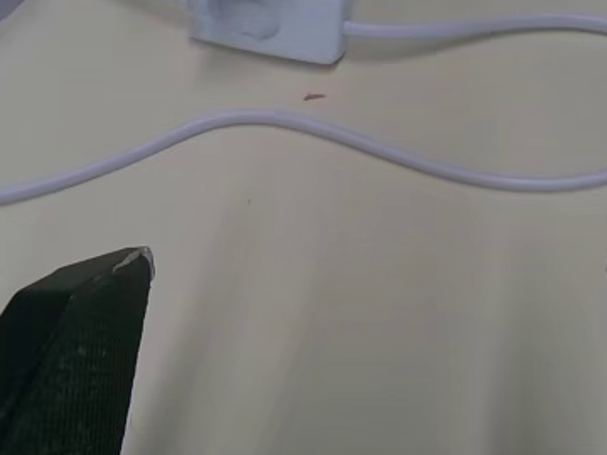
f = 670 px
- Let me check the distance from the point at column 584, row 139 to the point at column 461, row 226.
a. 1 cm b. 3 cm c. 5 cm d. 10 cm
- c
- Checking: how far is the point at column 147, row 137 from my camera right now?
a. 22 cm b. 10 cm c. 44 cm d. 92 cm
- a
- Which one is more distant from the lens: the point at column 289, row 395 or the point at column 533, row 176?
a. the point at column 533, row 176 b. the point at column 289, row 395
- a
- Between the point at column 289, row 395 and the point at column 584, row 142, what's the distance?
a. 23 cm b. 12 cm
- b
- What is the depth value of the point at column 584, row 142?
a. 20 cm b. 12 cm c. 31 cm
- a
- Let me know the depth of the point at column 584, row 139.
a. 43 cm b. 20 cm c. 95 cm
- b
- Can you tell how far the point at column 461, row 226 is from the camera?
a. 4 cm b. 2 cm c. 8 cm d. 18 cm
- d
